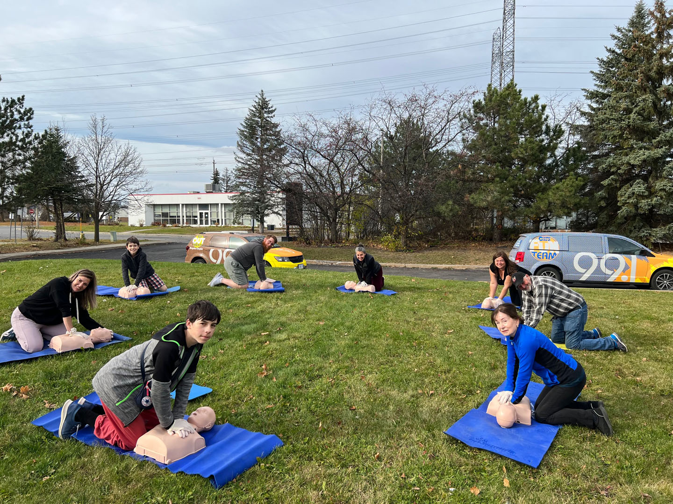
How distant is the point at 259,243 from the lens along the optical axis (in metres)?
10.4

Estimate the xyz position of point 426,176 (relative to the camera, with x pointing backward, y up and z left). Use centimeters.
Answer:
(-2320, 424, -508)

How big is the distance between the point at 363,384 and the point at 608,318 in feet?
19.6

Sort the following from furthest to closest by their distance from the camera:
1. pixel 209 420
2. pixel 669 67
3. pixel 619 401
pixel 669 67
pixel 619 401
pixel 209 420

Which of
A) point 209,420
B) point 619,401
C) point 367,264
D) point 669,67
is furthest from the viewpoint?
point 669,67

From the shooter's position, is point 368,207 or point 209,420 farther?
point 368,207

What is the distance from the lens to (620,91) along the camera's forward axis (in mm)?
22297

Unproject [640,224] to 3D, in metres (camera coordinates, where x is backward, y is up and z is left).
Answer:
(-21.31, 1.44, -15.72)

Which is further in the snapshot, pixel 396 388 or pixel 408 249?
pixel 408 249

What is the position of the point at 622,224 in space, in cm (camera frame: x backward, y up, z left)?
(-2253, 152, -1560)

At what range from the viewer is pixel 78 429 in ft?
12.4

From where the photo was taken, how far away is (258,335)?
691 cm

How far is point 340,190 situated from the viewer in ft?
86.7

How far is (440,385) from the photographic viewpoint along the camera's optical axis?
16.5 feet

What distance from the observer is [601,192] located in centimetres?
2242

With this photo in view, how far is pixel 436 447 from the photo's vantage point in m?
3.69

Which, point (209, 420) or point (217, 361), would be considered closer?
point (209, 420)

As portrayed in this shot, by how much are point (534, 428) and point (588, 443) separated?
442 mm

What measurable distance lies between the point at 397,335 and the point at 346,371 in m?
1.72

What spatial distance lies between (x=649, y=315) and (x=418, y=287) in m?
5.04

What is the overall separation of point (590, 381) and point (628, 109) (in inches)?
890

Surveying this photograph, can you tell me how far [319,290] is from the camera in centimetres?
1045

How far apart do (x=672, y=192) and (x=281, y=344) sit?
2240 centimetres
